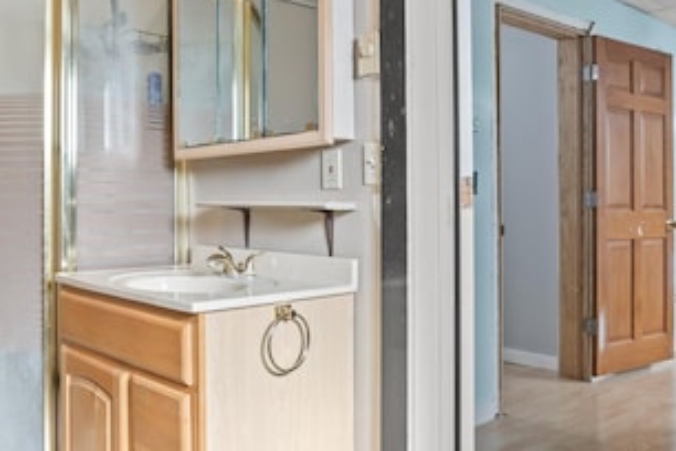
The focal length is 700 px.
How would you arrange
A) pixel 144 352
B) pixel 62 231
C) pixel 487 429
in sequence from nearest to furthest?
1. pixel 144 352
2. pixel 62 231
3. pixel 487 429

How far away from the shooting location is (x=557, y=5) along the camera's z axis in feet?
13.2

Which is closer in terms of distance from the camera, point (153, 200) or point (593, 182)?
point (153, 200)

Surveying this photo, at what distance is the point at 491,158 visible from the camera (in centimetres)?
356

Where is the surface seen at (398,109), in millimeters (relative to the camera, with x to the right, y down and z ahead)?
(154, -313, 1930)

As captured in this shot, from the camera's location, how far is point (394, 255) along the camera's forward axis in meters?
1.95

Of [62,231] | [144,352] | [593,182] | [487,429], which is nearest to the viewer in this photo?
[144,352]

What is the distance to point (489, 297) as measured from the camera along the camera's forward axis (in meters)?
3.54

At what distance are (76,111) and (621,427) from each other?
2872 millimetres

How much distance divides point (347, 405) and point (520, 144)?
3.08m

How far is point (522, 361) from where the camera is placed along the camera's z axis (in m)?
4.73

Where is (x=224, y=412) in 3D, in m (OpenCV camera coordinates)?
(-0.29, 0.47, 1.74)

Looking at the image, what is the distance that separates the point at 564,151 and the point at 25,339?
330cm

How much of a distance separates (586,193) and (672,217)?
3.48ft

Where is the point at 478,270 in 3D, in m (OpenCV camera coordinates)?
(0.65, 0.22, 3.53)

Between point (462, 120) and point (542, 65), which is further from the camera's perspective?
point (542, 65)

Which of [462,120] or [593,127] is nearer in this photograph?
[462,120]

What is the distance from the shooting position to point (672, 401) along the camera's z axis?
13.4ft

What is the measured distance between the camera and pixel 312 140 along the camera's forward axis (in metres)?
2.03

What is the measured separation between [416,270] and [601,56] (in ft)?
9.54

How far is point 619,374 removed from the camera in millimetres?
4596

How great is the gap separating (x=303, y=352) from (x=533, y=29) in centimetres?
283

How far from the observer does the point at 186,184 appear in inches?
106
